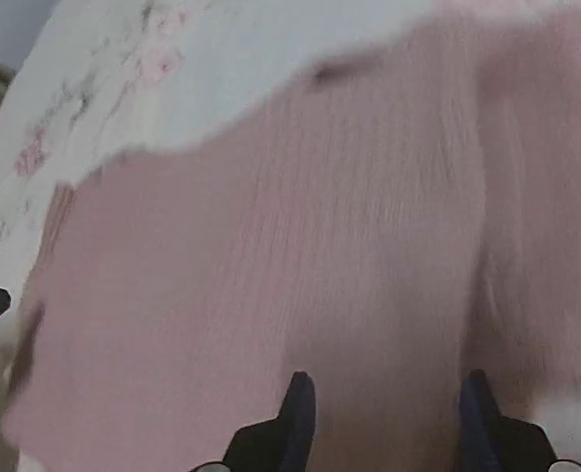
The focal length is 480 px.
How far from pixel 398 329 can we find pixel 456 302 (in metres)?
0.024

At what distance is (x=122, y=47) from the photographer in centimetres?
59.1

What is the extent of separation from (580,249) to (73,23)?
1000 mm

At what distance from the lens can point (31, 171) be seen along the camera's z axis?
2.105ft

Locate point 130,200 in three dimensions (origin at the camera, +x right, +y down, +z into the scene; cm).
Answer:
(-13.3, -2.9, 37.9)

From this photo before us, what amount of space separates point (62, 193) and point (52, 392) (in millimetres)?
227

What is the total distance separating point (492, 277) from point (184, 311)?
17.1 cm

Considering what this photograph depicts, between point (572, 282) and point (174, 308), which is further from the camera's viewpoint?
point (174, 308)

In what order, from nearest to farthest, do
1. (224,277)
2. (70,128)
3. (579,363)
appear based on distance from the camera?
(579,363)
(224,277)
(70,128)

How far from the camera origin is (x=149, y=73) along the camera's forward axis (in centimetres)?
48.6

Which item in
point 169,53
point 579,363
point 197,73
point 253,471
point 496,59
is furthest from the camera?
point 169,53

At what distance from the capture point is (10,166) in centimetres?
72.5

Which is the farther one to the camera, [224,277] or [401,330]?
[224,277]

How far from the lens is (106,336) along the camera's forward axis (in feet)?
1.017

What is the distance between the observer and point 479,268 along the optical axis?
15.3cm

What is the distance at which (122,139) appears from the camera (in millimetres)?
468

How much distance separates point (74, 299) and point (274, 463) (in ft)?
1.085

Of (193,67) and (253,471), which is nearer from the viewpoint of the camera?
(253,471)

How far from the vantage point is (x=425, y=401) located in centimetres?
14.9

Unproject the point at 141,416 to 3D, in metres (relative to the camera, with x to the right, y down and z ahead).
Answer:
(-0.090, 0.101, 0.255)

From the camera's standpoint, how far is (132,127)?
18.24 inches

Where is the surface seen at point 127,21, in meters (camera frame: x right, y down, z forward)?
(-0.251, -0.310, 0.627)

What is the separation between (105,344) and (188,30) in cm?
34.1
